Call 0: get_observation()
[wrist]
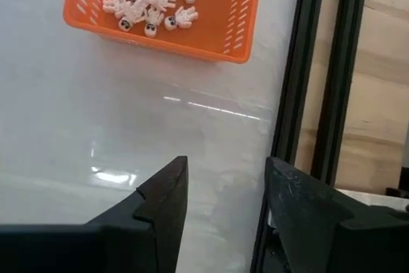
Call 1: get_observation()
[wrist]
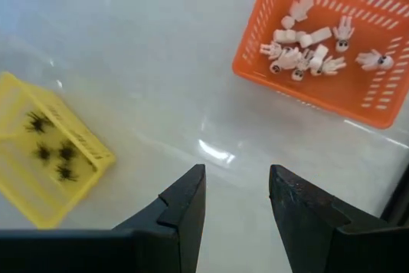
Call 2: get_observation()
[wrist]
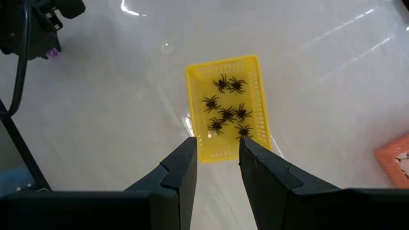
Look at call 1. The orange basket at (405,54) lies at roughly 23 centimetres from the camera.
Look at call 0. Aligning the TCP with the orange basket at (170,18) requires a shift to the left.
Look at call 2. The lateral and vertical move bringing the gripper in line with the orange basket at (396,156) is 30 centimetres right and 12 centimetres down.
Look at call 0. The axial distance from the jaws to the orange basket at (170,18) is 18 centimetres.
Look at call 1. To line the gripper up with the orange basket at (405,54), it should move 16 centimetres right and 5 centimetres up.
